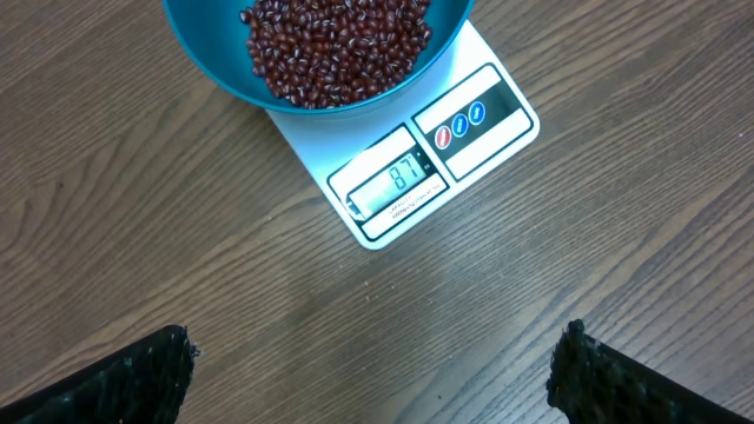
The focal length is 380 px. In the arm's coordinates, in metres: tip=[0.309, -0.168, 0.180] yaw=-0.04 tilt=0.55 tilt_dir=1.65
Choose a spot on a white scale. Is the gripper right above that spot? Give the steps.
White scale: pixel (396, 153)
Where the gripper would land: (395, 281)
Gap right in the image: about 0.000 m
Gap up in the image: about 0.089 m
Image right, in the arm's axes = (cos(yaw), sin(yaw)) = (cos(-0.04), sin(-0.04)) = (0.999, -0.040)
Image up, in the arm's axes = (-sin(yaw), cos(yaw)) = (0.040, 0.999)
Move = gap right * image right + gap up * image up = 0.000 * (0.999, -0.040) + 0.089 * (0.040, 0.999) = (0.004, 0.089) m
Goal = tip + move = (0.309, -0.168) + (0.004, 0.089) = (0.313, -0.079) m
Distance to move = sqrt(0.004^2 + 0.089^2) = 0.089 m
Lined up (within 0.02 m)? 0.089 >= 0.02, so no
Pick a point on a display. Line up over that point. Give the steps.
Display: pixel (404, 174)
Where the gripper would land: (395, 281)
Gap right in the image: about 0.006 m
Gap up in the image: about 0.074 m
Image right, in the arm's axes = (cos(yaw), sin(yaw)) = (cos(-0.04), sin(-0.04)) = (0.999, -0.040)
Image up, in the arm's axes = (-sin(yaw), cos(yaw)) = (0.040, 0.999)
Move = gap right * image right + gap up * image up = 0.006 * (0.999, -0.040) + 0.074 * (0.040, 0.999) = (0.009, 0.074) m
Goal = tip + move = (0.309, -0.168) + (0.009, 0.074) = (0.318, -0.094) m
Distance to move = sqrt(0.009^2 + 0.074^2) = 0.075 m
Lined up before the move (within 0.02 m)? 0.075 >= 0.02, so no
